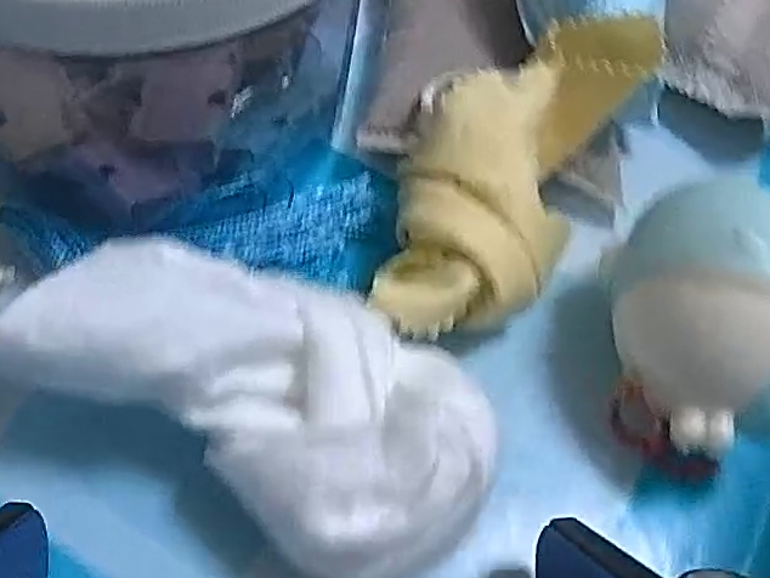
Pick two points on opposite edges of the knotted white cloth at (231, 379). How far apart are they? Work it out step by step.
True span ≈ 8.1 cm
Opposite edges: (53, 273), (473, 524)
Span in the image = √((473 − 53)² + (524 − 273)²) = 489 px
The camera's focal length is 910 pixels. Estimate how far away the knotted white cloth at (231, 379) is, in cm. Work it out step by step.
Distance = focal length × true span / span in the image = 910 × 8.1 / 489 = 15.1 cm
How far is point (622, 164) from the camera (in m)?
0.22
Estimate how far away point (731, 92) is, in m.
0.22
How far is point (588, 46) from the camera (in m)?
0.19
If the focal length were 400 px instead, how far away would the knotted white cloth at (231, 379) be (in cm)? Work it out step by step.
Distance = focal length × true span / span in the image = 400 × 8.1 / 489 = 6.6 cm
